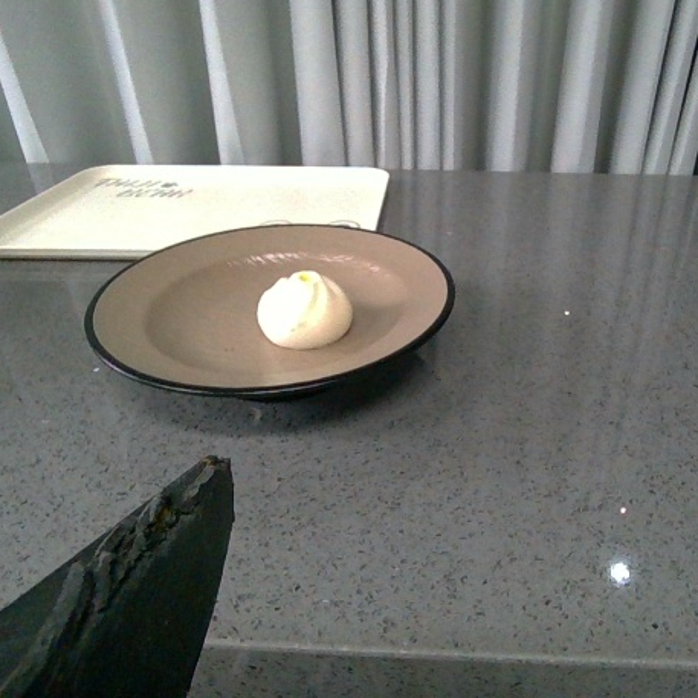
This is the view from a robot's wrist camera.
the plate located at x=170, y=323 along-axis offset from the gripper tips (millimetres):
260
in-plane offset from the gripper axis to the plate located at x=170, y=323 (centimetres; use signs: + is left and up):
[+16.5, -11.3]
